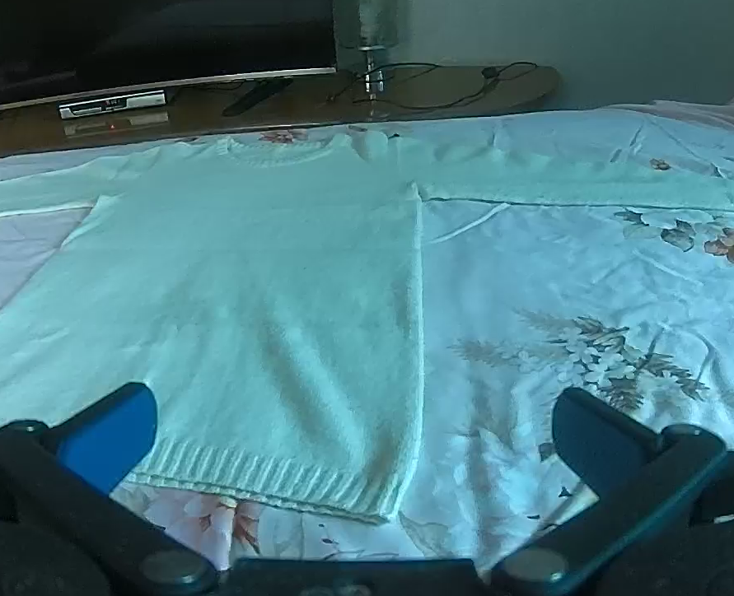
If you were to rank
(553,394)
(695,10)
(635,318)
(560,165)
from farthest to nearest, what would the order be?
1. (695,10)
2. (560,165)
3. (635,318)
4. (553,394)

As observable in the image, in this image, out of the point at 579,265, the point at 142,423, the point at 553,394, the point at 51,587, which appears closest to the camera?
the point at 51,587

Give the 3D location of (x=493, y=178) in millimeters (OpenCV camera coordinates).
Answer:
(135, -127, 646)

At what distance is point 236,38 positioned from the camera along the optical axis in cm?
116.1

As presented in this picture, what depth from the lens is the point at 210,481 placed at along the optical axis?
0.323 meters

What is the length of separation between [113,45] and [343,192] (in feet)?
2.834

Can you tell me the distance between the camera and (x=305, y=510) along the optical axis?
0.307m

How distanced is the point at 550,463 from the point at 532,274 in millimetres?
202

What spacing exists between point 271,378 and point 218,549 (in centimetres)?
13.1

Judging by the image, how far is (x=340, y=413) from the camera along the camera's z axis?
1.202ft

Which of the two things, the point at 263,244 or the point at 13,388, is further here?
the point at 263,244

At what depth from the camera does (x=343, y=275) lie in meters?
0.494

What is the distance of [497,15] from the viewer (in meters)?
1.342

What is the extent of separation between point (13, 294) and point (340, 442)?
35.2 cm

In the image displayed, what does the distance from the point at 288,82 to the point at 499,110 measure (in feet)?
1.535

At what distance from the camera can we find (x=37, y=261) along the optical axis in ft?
1.803

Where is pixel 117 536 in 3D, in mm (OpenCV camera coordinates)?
(-28, 28, 63)

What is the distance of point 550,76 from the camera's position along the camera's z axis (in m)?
1.294

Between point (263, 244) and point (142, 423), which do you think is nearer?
point (142, 423)

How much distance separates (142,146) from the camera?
2.669ft

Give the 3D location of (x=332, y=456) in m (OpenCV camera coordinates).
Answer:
(-0.019, 0.089, 0.338)

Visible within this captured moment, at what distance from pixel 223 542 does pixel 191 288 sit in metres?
0.248

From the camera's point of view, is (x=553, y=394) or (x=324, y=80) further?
(x=324, y=80)
